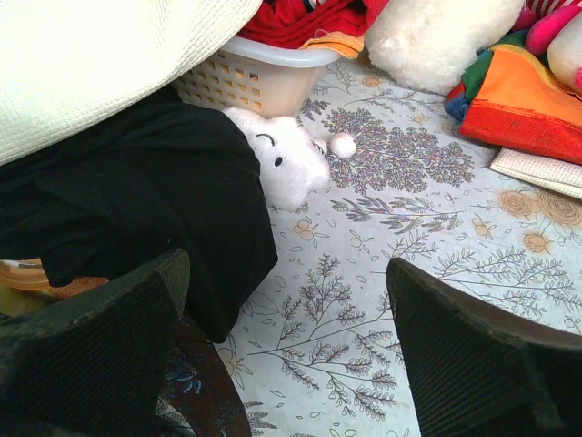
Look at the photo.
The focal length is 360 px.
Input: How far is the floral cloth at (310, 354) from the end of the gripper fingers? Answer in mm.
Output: About 111 millimeters
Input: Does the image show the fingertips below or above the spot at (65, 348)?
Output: Above
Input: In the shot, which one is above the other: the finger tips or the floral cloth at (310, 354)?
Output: The finger tips
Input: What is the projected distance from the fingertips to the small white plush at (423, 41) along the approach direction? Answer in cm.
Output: About 28.6 centimeters
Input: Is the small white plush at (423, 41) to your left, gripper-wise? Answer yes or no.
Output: No
